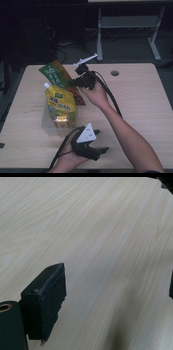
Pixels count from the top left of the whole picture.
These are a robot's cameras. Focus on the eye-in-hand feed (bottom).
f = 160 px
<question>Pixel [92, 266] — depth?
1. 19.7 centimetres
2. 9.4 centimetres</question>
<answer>1.</answer>
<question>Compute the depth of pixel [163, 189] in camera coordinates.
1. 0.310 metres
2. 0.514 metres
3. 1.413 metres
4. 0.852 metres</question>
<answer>1.</answer>
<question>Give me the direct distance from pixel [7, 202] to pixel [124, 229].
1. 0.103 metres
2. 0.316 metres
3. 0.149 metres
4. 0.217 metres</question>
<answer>4.</answer>
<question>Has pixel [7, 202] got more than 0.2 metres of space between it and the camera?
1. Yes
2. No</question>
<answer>1.</answer>
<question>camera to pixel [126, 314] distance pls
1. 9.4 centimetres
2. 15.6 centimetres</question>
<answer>2.</answer>
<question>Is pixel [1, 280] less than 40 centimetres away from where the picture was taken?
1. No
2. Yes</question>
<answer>2.</answer>
